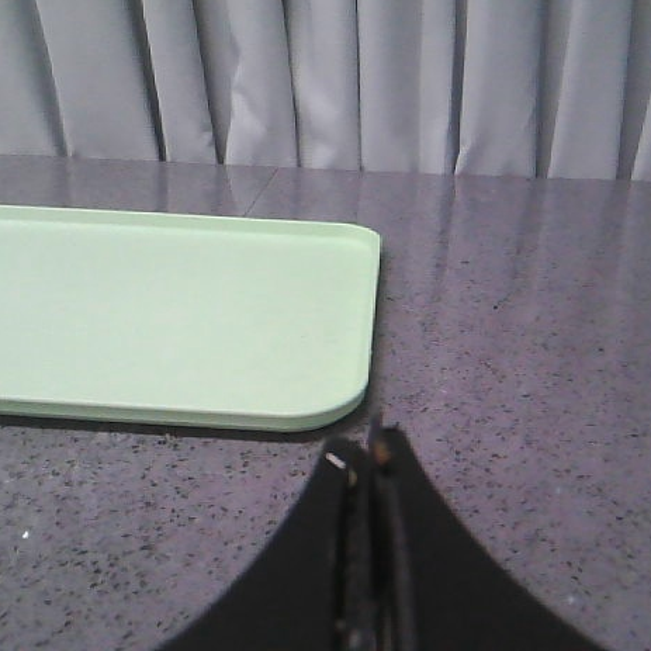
forward distance from the fingertips along the gripper's axis to the light green tray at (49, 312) - 26.0 cm
the light green tray side-to-side offset from the jaws - 17.3 cm left
